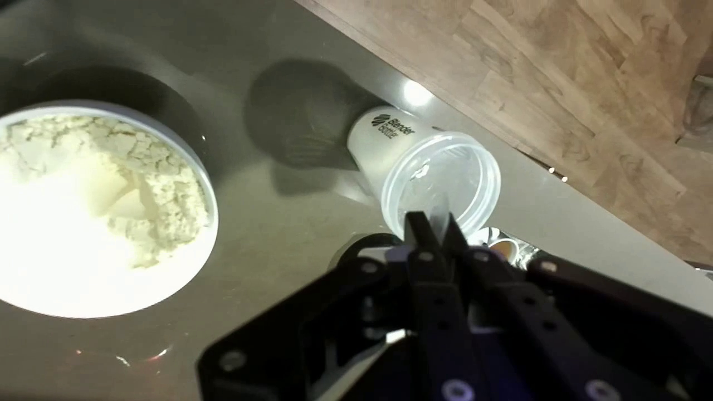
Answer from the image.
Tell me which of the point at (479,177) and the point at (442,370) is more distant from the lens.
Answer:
point at (479,177)
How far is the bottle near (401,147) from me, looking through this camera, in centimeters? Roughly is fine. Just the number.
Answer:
31
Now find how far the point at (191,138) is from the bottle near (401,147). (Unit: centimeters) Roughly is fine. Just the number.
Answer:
18
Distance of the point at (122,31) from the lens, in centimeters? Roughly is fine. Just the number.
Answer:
30
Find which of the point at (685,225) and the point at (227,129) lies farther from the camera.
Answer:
point at (685,225)
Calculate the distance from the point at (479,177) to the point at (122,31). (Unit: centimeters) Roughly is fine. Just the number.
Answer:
29
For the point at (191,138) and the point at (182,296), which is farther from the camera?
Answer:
point at (182,296)
